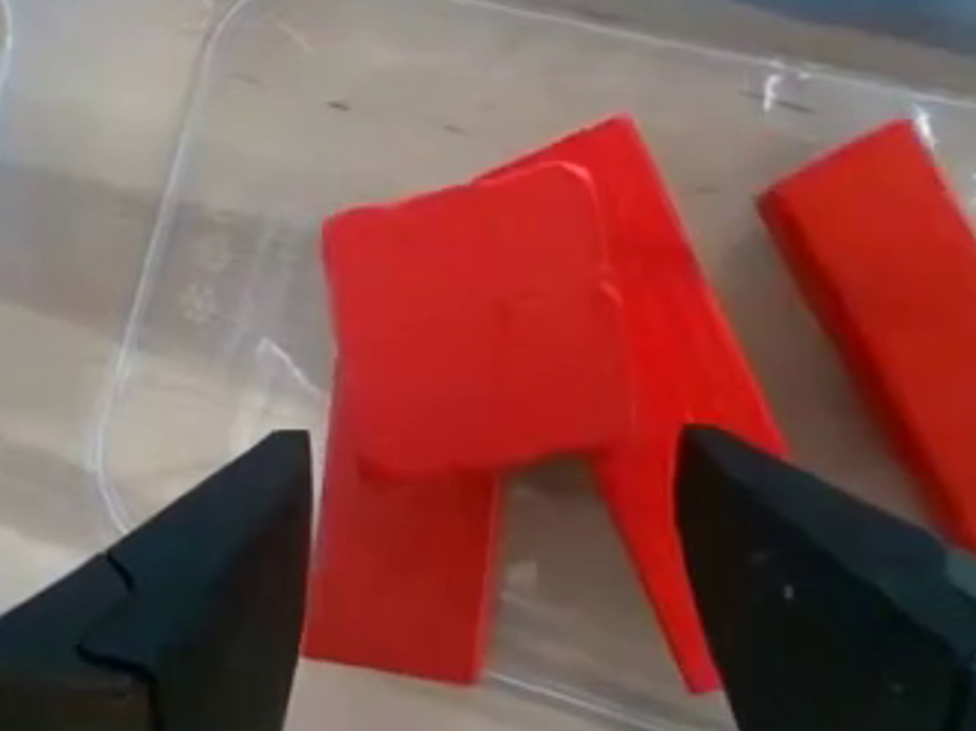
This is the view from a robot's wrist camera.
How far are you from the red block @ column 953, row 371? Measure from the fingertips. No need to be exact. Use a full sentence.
Distance from the claw tips to the red block @ column 953, row 371 is estimated at 0.08 meters.
